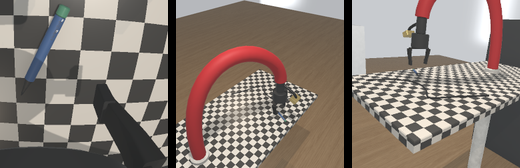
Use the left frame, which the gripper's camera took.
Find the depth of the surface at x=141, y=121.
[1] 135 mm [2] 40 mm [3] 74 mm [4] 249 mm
4
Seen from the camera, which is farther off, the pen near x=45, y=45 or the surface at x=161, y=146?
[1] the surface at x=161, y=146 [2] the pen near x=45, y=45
1
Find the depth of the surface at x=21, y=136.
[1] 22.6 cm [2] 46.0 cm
1
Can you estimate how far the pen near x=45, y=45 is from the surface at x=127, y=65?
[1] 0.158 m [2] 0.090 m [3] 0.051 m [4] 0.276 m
2
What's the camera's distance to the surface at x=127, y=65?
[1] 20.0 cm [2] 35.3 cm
1
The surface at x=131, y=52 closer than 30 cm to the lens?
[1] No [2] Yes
2
